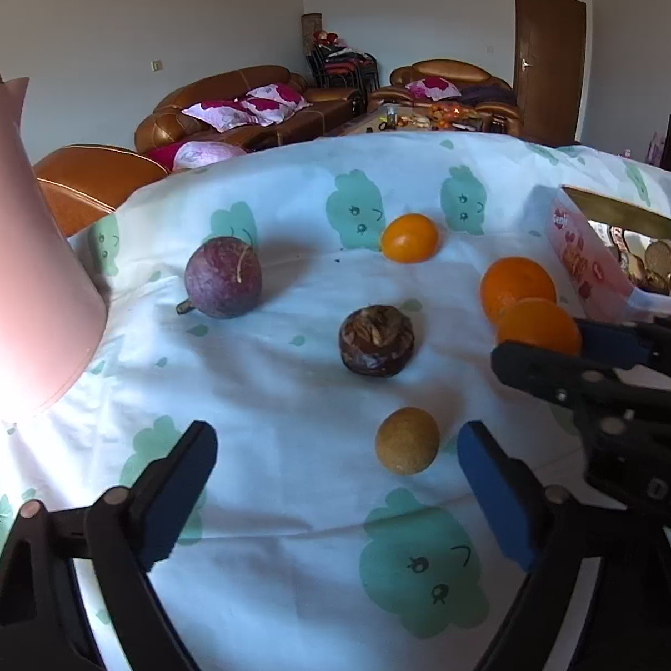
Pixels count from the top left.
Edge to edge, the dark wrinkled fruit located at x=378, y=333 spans 3.7 cm.
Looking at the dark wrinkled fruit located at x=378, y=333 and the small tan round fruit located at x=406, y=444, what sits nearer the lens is the small tan round fruit.
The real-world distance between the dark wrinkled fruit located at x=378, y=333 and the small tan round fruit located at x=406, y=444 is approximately 5.7 cm.
